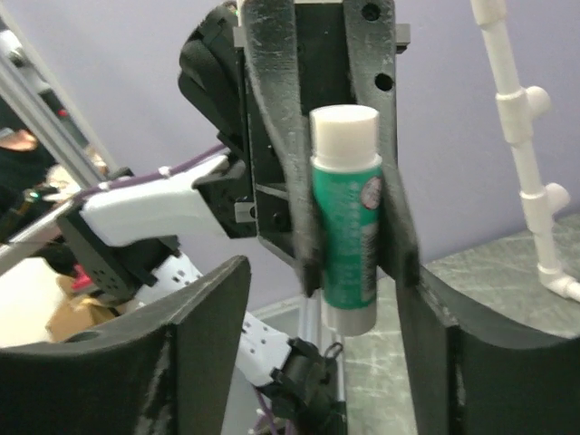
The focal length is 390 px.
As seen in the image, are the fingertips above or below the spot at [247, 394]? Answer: above
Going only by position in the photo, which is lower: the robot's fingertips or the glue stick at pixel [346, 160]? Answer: the robot's fingertips
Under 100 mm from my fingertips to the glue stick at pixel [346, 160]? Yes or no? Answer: yes
